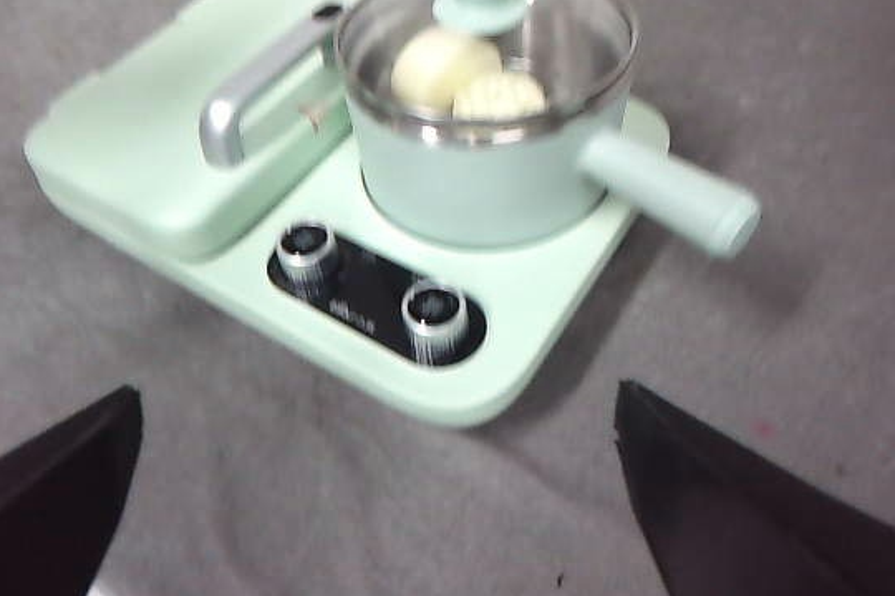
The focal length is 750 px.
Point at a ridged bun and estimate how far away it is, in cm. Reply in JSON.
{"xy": [503, 96], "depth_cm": 39.6}
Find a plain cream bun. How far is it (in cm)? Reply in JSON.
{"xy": [443, 67], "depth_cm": 41.3}
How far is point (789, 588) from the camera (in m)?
0.078
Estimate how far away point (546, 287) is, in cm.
39.5
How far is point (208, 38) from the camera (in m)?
0.524
